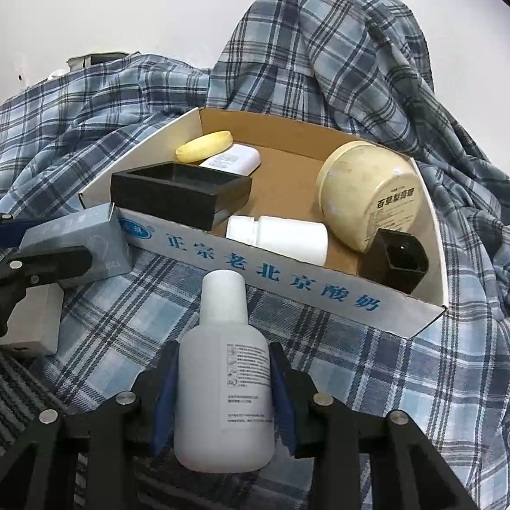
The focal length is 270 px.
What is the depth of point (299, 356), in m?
0.134
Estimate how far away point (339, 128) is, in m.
0.243
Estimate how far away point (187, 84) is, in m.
0.282
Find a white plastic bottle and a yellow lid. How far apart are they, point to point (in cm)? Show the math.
White plastic bottle: pixel (224, 380), depth ≈ 8.8 cm
Yellow lid: pixel (204, 145), depth ≈ 23.0 cm
Gap across the image ≈ 16.5 cm
Depth gap = 23.0 - 8.8 = 14.2 cm
Straight-line distance = √(gap across the image² + depth gap²) = √(16.5² + 14.2²) = 21.8 cm
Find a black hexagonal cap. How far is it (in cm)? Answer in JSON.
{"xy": [399, 259], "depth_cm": 12.3}
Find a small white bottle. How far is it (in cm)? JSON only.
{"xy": [279, 238], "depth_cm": 14.0}
